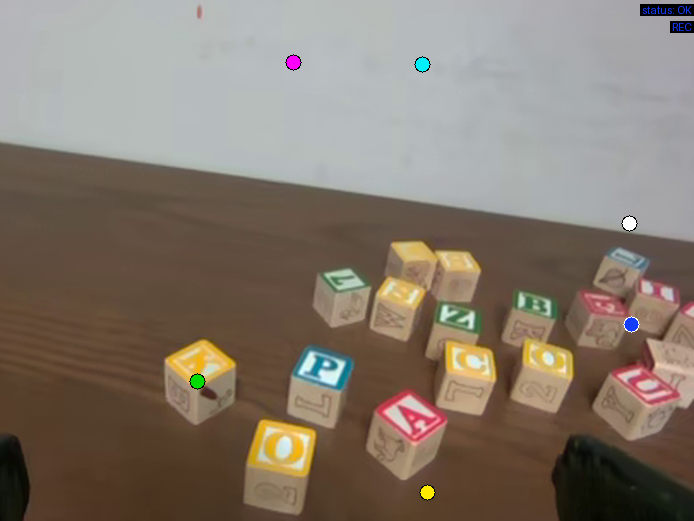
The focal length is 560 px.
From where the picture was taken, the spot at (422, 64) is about 0.563 meters away.
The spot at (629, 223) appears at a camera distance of 0.630 meters.
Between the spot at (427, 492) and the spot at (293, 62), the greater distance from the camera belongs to the spot at (293, 62).
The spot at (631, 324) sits 0.465 meters from the camera.
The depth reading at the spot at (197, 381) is 0.294 meters.
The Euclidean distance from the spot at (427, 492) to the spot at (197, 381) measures 0.135 meters.
